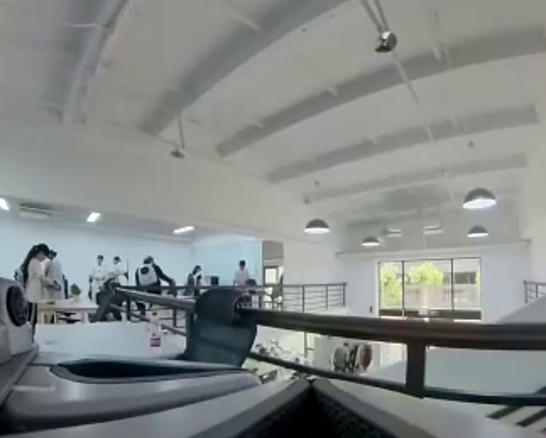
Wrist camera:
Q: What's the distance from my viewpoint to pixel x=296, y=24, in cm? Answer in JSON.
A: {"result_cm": 220.6}
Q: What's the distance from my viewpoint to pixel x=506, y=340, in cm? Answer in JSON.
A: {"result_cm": 47.1}
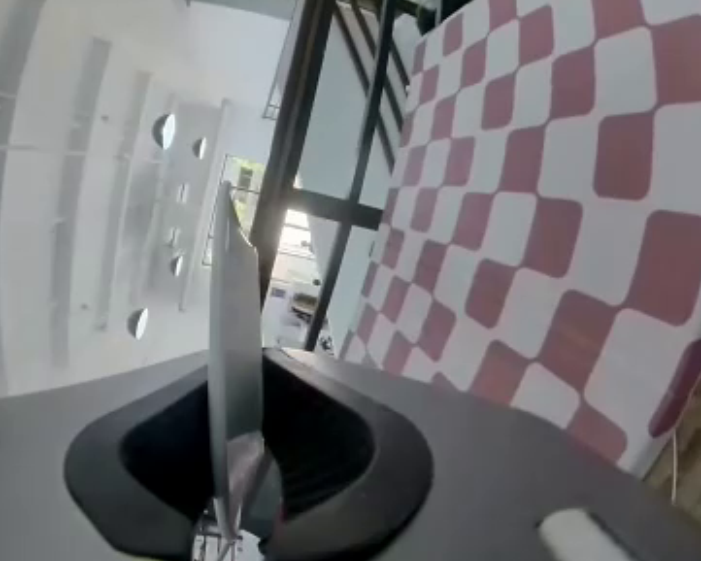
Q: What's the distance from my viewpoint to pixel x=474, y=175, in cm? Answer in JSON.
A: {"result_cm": 45.0}
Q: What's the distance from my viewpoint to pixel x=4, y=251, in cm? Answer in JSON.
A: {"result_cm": 180.9}
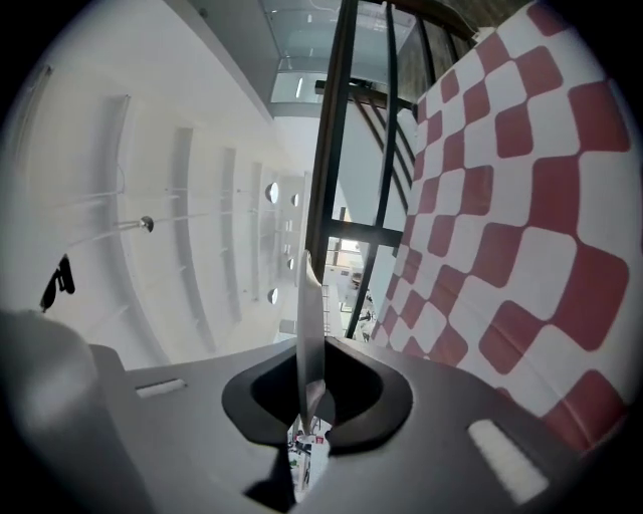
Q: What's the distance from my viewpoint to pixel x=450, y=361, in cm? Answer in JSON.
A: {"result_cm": 18.3}
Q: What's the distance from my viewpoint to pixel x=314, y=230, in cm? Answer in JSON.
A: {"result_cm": 48.1}
